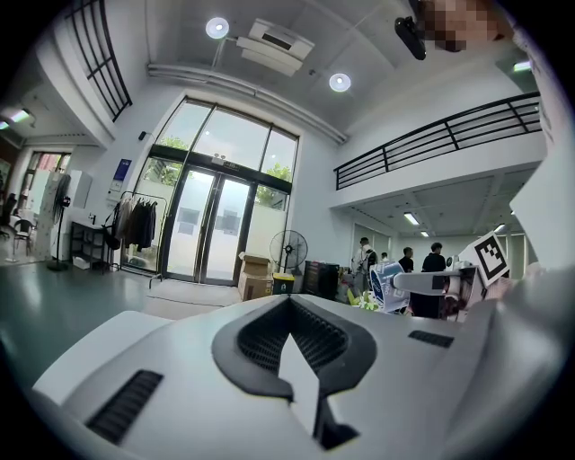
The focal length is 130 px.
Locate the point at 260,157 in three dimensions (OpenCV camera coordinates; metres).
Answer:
(-0.689, -1.782, 3.104)

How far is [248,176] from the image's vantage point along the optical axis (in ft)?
9.513

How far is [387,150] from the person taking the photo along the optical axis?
7.969 ft

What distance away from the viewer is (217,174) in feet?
8.659

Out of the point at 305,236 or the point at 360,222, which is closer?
the point at 305,236

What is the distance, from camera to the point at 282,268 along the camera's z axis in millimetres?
3013

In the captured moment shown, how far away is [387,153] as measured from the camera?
7.959 ft

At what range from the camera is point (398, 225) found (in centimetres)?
467.0

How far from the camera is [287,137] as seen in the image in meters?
3.552

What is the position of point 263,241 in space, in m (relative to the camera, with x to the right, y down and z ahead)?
(-0.547, 0.266, 3.029)

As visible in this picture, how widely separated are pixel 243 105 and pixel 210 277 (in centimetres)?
419.2

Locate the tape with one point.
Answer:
[386,288]

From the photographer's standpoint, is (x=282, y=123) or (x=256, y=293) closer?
(x=256, y=293)

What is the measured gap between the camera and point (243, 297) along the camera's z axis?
2.005 meters

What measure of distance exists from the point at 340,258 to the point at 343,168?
2.616m

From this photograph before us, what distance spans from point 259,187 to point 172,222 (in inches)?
78.77

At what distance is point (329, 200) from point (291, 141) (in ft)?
6.806

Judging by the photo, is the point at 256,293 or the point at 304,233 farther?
the point at 304,233
